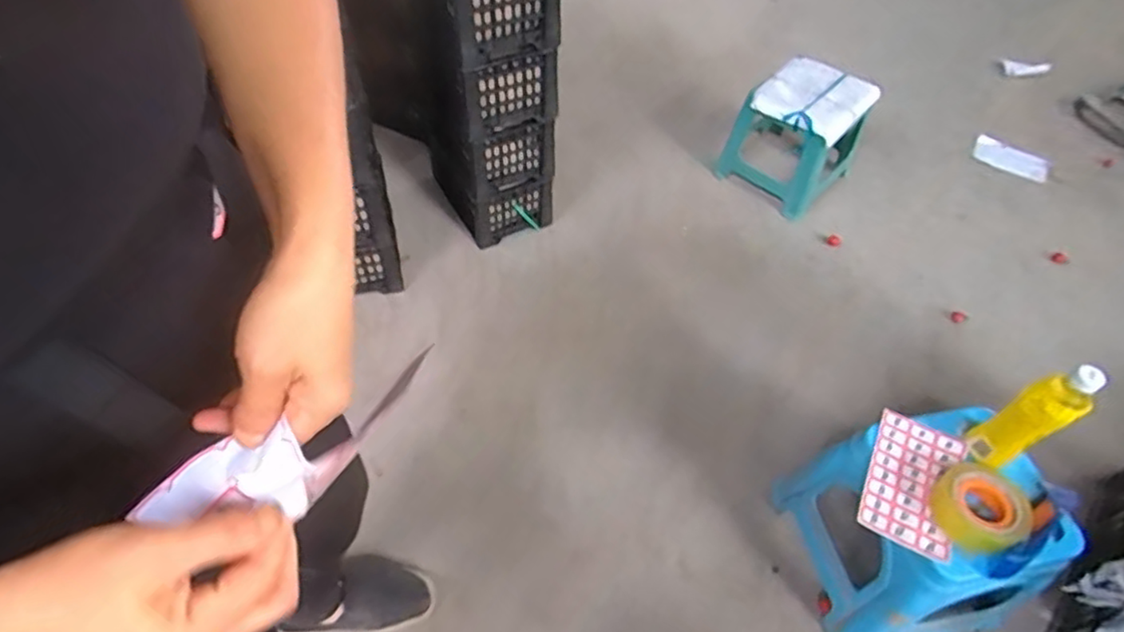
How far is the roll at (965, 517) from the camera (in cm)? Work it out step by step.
Opposite edges: (928, 507), (1031, 507)
Actual size ≈ 13.8 cm
Size in the image = 1031 − 928 = 103 px
Focal length ≈ 620 px
Depth = focal length × actual size ÷ size in the image = 620 × 13.8 ÷ 103 = 83.1 cm
